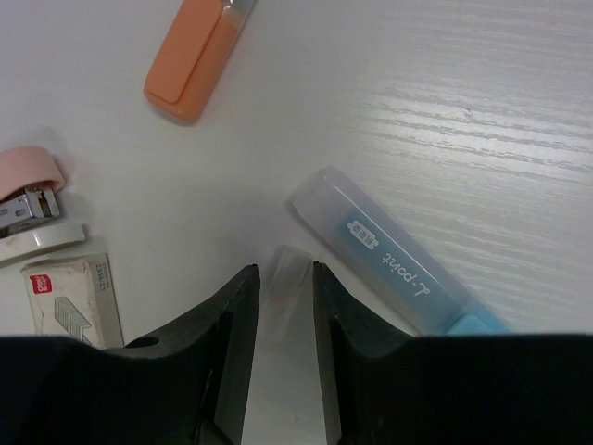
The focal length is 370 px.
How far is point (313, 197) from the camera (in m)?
0.140
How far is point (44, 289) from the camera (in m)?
0.150
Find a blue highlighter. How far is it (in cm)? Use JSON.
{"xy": [398, 255], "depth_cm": 13.2}
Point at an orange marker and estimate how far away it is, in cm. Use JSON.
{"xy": [195, 51], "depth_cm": 13.1}
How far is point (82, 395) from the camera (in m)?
0.035
